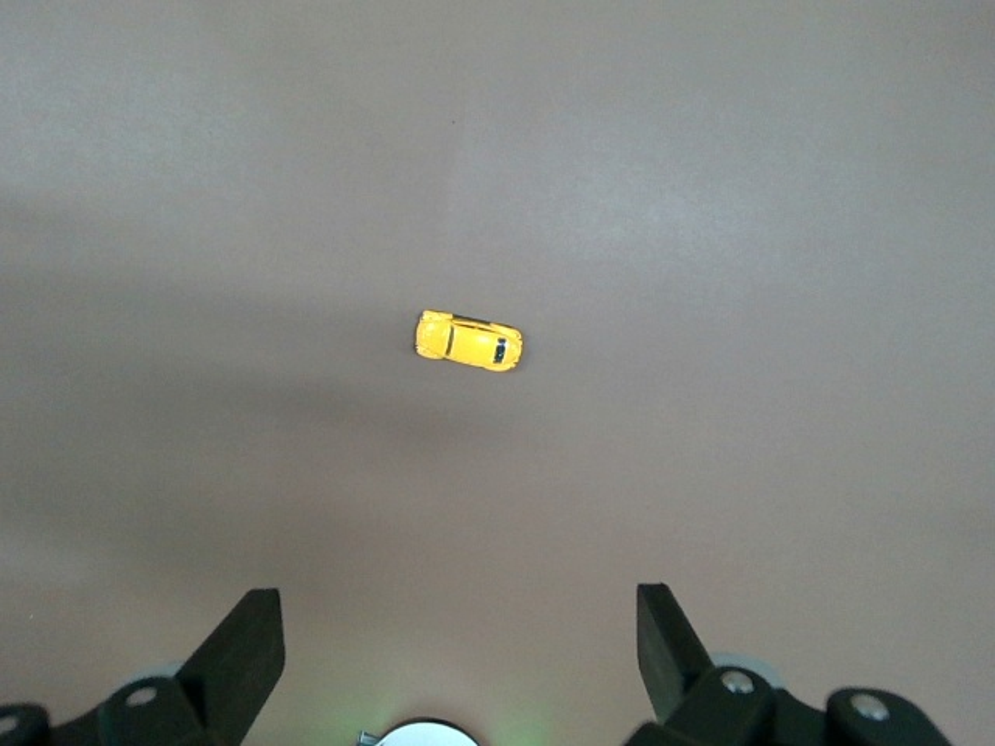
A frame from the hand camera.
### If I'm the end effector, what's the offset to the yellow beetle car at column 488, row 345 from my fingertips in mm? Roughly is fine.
3mm right; 39mm up; 426mm forward

